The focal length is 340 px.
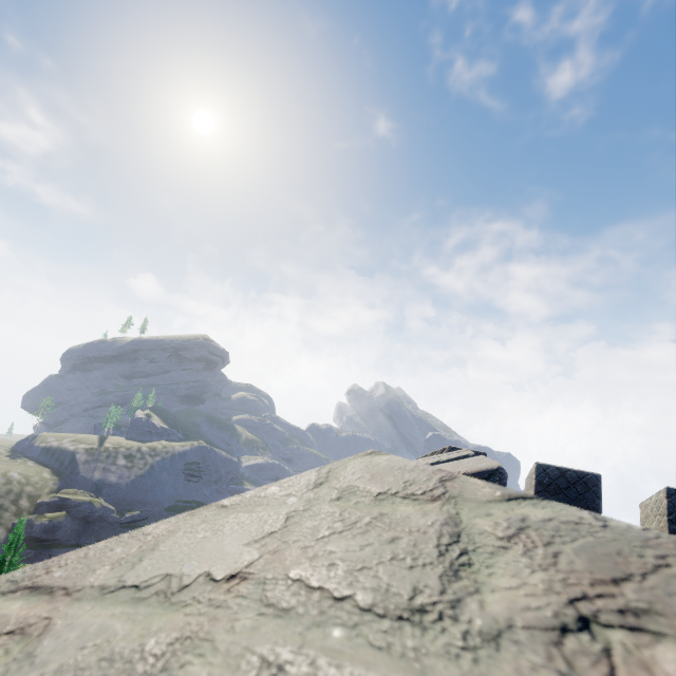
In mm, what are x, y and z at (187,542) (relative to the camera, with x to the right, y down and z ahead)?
(-230, 313, 517)

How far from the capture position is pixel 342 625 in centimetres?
30

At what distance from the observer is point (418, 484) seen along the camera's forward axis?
570mm

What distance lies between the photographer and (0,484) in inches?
2987

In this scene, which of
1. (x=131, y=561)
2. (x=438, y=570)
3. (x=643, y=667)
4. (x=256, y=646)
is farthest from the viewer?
(x=131, y=561)

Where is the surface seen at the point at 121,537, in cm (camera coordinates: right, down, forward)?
(-37, 34, 58)

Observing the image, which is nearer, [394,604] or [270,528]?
[394,604]

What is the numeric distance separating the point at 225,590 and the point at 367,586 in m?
0.16

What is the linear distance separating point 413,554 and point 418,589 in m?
0.06

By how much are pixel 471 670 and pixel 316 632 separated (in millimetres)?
130

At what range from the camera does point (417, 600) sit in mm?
311

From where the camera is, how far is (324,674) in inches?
10.0

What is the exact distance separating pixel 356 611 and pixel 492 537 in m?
0.18

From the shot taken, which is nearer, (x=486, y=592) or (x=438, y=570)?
(x=486, y=592)

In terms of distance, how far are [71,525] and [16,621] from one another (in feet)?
339

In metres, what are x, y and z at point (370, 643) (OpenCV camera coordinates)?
(0.03, 0.25, 0.27)

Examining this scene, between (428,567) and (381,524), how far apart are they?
11cm

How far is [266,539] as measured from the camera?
480 mm

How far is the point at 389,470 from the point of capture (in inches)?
26.1

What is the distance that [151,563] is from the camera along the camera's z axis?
1.55 feet

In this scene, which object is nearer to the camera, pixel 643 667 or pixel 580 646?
pixel 643 667

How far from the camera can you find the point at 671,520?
7180 millimetres

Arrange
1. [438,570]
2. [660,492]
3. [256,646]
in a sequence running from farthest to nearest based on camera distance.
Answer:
[660,492], [438,570], [256,646]
